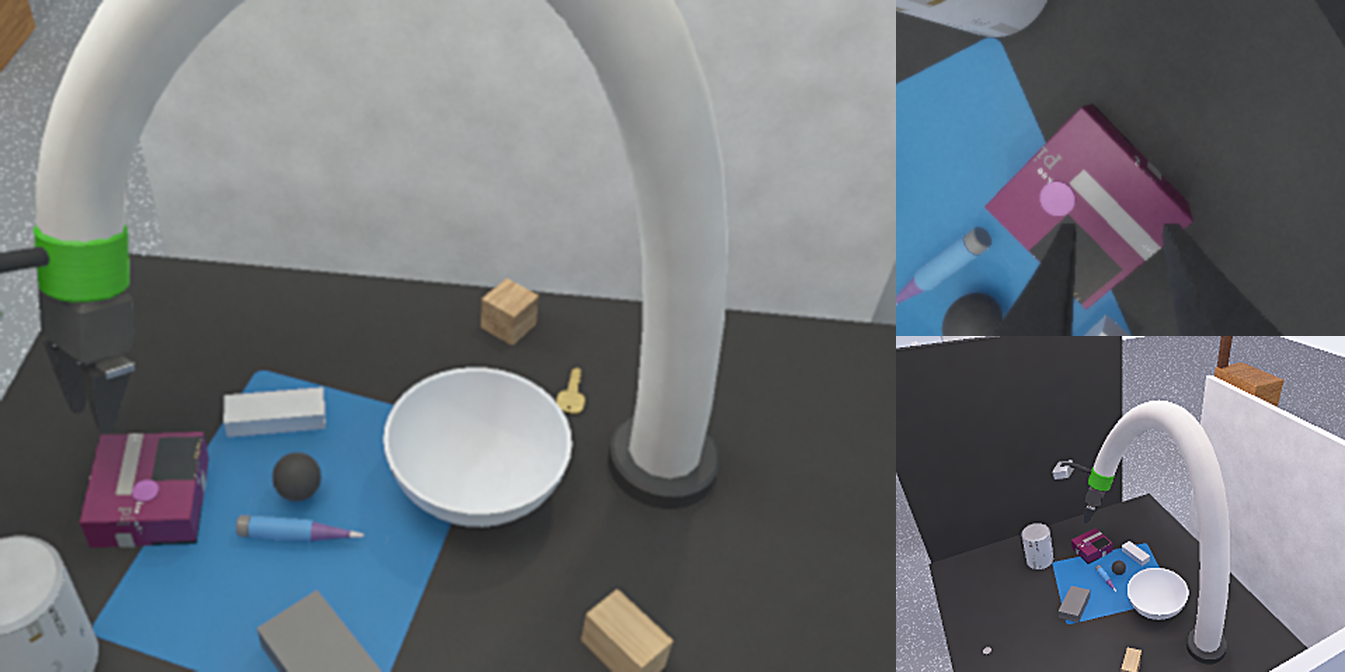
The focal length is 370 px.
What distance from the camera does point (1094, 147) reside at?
198 mm

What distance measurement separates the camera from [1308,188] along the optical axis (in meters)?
0.229

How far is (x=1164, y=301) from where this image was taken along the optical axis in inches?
9.97

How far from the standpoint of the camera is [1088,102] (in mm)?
229

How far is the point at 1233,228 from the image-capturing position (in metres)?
0.238

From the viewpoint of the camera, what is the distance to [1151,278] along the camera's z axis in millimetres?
251
